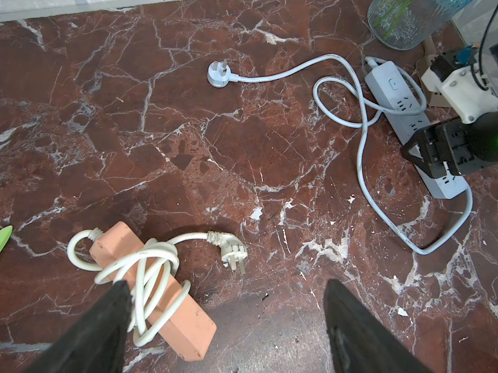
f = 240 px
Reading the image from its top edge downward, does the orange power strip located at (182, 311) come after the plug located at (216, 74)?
yes
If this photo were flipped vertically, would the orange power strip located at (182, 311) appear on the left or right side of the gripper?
left
